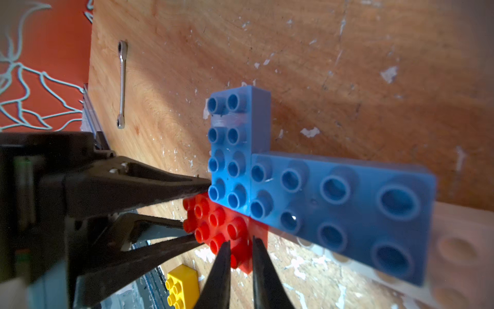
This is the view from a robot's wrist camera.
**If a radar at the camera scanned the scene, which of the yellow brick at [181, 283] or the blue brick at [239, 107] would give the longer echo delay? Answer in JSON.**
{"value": "the yellow brick"}

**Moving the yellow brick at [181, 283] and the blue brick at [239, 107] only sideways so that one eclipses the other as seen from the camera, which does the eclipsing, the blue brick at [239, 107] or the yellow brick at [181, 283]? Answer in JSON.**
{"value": "the blue brick"}

